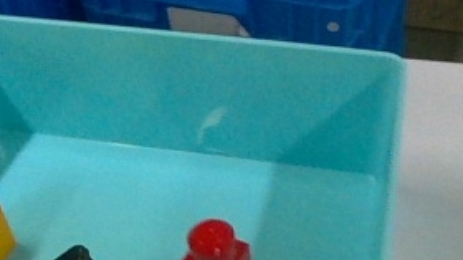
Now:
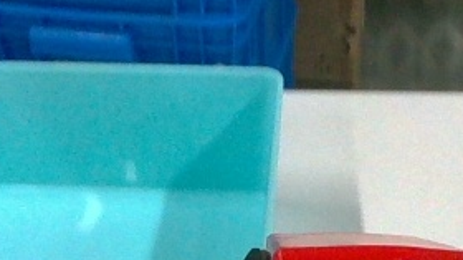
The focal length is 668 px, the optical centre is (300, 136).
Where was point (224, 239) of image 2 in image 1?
[331, 223]
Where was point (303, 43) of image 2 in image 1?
out of view
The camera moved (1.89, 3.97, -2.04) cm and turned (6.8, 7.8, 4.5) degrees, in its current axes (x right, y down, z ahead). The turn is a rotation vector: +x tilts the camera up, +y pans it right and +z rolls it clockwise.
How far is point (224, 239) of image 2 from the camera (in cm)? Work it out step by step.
In image 1: (331, 223)
Lens distortion: small
Corrected for the turn = (331, 223) rotated by (-6.8, -7.8, -4.5) degrees = (250, 306)
Shift in y = 306 - 239 = 67 px
Pixels from centre = 306 - 136 = 170 px
Depth = (focal length * move down - pixels from centre * move ahead) / shift = (668 * 3.97 - 170 * (-2.04)) / 67 = (2651.96 - (-346.8)) / 67 = 2998.76 / 67 = 44.8 cm
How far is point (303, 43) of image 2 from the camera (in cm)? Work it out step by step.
In image 1: out of view, so can't triangulate
Depth by eye: about 107.5 cm
